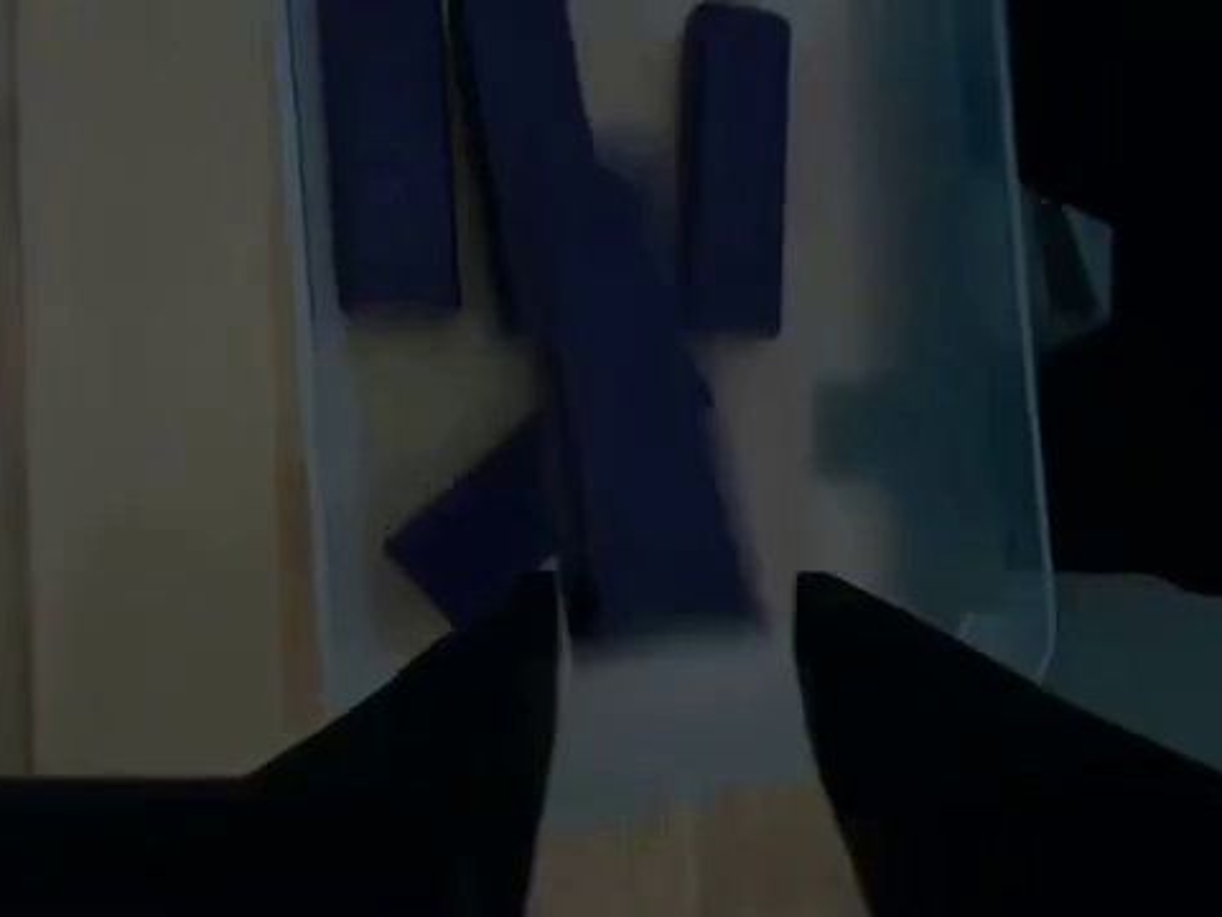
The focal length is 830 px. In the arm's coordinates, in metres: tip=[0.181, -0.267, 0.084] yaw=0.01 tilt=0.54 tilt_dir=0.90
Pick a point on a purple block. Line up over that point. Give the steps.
Purple block: at (737, 39)
Spot straight below the gripper: (513, 571)
Error right in the image: about 0.049 m
Error up in the image: about 0.127 m
Image right, in the arm's axes = (cos(yaw), sin(yaw)) = (cos(0.01), sin(0.01)) = (1.000, 0.010)
Image up, in the arm's axes = (-sin(yaw), cos(yaw)) = (-0.010, 1.000)
Move = error right * image right + error up * image up = 0.049 * (1.000, 0.010) + 0.127 * (-0.010, 1.000) = (0.048, 0.127) m
Goal = tip + move = (0.181, -0.267) + (0.048, 0.127) = (0.229, -0.140) m
Distance to move = sqrt(0.048^2 + 0.127^2) = 0.136 m
Lined up before moving (within 0.02 m)? 0.136 >= 0.02, so no
